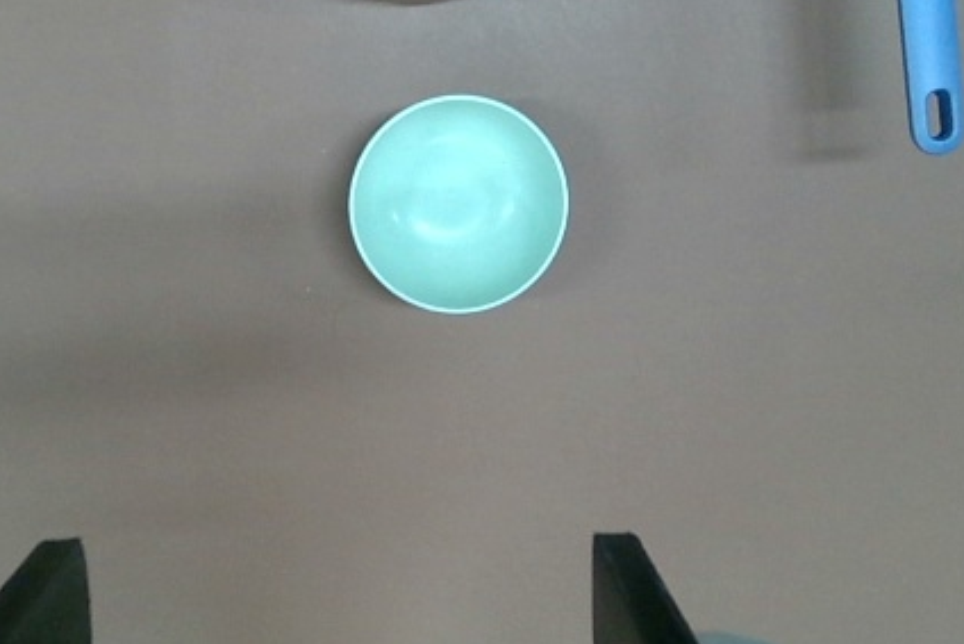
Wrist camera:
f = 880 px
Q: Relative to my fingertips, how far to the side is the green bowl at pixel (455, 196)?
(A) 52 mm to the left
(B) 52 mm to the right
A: B
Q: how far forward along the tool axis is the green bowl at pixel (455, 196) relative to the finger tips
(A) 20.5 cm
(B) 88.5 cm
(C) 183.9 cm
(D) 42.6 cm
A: D
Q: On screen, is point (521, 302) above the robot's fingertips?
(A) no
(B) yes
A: B
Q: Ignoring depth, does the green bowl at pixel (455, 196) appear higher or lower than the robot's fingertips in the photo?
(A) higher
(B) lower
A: A
